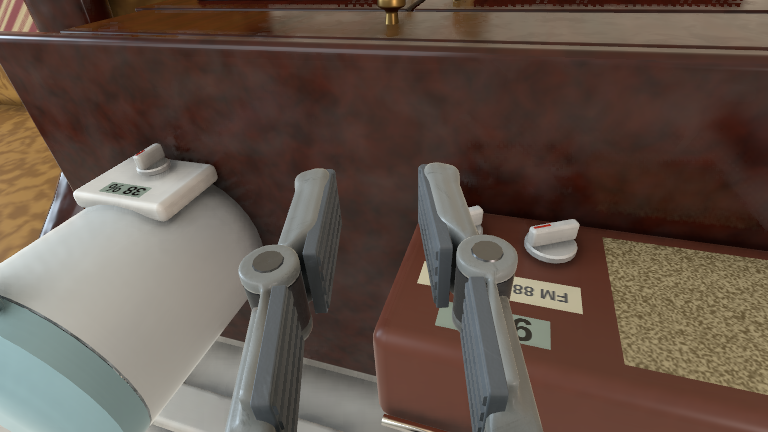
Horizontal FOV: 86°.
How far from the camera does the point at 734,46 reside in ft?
0.957

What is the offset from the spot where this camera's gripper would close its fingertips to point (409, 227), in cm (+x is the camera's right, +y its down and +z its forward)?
(2.7, 1.0, 27.1)

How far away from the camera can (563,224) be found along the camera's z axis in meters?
0.305

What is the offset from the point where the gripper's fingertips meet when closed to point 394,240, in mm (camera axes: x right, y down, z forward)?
(12, 24, 287)

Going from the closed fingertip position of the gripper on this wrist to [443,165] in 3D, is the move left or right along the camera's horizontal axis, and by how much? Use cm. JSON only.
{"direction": "right", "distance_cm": 2.2}

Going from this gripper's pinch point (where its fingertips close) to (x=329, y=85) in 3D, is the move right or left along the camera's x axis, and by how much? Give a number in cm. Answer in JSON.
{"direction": "left", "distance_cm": 4.4}

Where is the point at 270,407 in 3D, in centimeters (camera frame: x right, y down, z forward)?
(-2.1, 3.5, 7.5)

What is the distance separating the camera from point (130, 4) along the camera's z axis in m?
0.645

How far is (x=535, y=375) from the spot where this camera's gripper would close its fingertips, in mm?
163

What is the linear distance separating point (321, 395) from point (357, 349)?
0.112 meters

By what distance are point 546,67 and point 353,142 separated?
16.8 centimetres

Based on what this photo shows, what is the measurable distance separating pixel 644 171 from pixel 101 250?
17.29 inches

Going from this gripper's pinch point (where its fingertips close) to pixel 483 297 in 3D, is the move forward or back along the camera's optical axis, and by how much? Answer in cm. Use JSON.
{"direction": "back", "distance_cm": 4.5}

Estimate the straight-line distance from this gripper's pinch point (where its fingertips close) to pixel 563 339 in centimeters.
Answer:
17.6

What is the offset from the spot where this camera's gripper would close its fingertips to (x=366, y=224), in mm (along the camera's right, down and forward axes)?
(-16, 7, 286)

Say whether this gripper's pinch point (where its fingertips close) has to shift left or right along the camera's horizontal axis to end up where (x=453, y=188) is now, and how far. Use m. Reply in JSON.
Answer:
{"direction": "right", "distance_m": 0.023}

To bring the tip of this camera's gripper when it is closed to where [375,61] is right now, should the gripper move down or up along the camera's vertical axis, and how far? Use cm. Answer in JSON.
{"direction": "up", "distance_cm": 12.2}

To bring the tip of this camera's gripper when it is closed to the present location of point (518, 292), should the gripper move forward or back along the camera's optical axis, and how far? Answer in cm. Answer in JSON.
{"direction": "forward", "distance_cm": 14.7}

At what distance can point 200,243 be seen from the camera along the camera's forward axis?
40.0cm

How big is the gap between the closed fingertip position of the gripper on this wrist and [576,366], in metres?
0.173
